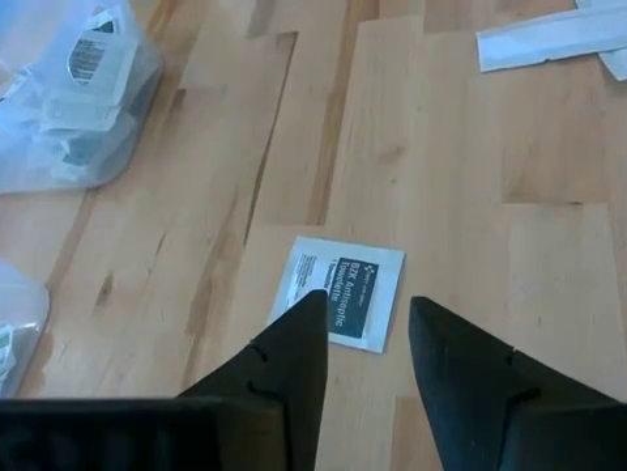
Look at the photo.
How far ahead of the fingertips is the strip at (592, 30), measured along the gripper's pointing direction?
approx. 15.7 centimetres
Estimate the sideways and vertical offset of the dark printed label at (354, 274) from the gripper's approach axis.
right 0.3 centimetres, then down 3.1 centimetres
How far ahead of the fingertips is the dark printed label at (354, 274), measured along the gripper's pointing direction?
approx. 9.1 centimetres
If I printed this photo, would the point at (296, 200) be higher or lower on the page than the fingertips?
higher
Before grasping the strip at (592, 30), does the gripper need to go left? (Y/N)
N
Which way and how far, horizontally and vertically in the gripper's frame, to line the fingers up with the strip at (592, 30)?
right 13.3 centimetres, then up 8.4 centimetres
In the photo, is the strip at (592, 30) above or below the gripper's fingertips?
above
